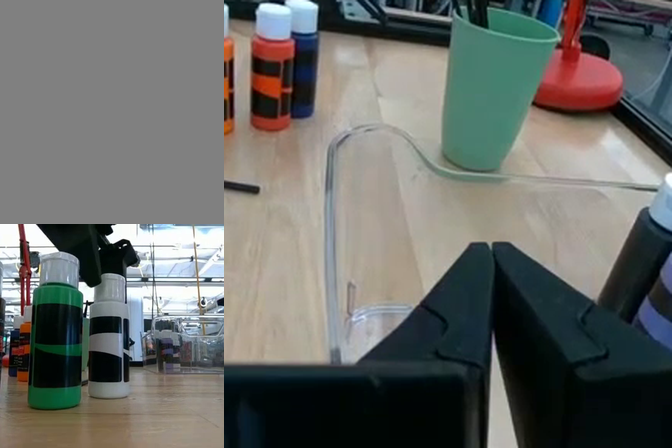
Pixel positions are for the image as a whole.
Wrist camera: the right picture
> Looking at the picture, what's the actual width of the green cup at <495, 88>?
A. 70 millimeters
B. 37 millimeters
A. 70 millimeters
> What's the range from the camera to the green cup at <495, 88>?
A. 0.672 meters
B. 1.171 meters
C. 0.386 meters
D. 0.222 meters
C. 0.386 meters
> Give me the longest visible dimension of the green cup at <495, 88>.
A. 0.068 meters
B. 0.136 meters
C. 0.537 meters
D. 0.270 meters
B. 0.136 meters
